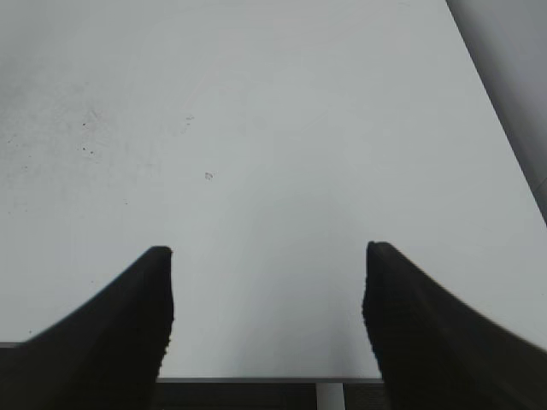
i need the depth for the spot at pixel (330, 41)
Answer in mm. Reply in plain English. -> The estimated depth of the spot at pixel (330, 41) from the camera is 556mm.
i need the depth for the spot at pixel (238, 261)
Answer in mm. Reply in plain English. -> The estimated depth of the spot at pixel (238, 261) from the camera is 362mm.
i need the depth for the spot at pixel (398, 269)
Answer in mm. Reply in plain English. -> The estimated depth of the spot at pixel (398, 269) from the camera is 99mm.
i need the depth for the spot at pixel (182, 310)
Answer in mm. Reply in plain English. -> The estimated depth of the spot at pixel (182, 310) from the camera is 336mm.
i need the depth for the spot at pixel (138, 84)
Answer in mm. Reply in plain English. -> The estimated depth of the spot at pixel (138, 84) from the camera is 491mm.
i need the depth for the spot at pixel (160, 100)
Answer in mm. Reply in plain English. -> The estimated depth of the spot at pixel (160, 100) from the camera is 478mm.
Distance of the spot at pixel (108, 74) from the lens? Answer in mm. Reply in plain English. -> The distance between the lens and the spot at pixel (108, 74) is 501mm.
